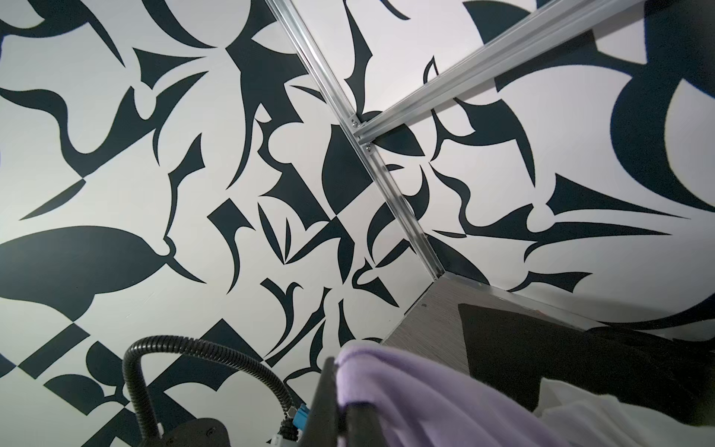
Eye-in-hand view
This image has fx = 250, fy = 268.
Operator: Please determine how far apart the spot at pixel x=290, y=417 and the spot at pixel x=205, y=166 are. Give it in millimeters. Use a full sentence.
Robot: Measured in 3D, the distance from the spot at pixel x=290, y=417 to the spot at pixel x=205, y=166 is 453 millimeters.
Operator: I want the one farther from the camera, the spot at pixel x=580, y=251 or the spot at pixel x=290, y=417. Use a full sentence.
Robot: Seen from the camera, of the spot at pixel x=580, y=251 and the spot at pixel x=290, y=417 the further one is the spot at pixel x=580, y=251.
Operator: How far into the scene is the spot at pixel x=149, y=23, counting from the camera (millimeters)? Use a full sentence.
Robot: The spot at pixel x=149, y=23 lies at roughly 448 millimeters from the camera.
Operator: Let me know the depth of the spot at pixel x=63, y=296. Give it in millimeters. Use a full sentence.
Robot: The spot at pixel x=63, y=296 is at a depth of 435 millimeters.
